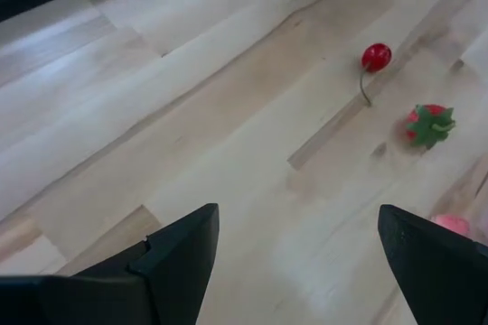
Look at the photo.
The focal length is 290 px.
Question: If the right side of the image is trimmed away right up to the gripper, is the stemmed red cherry at column 375, row 56 removed?
Answer: yes

Question: From the middle of the image, which direction, right or left, should a sideways sweep go so that it meets the small strawberry at column 429, row 125 on its way to the border?
Answer: right

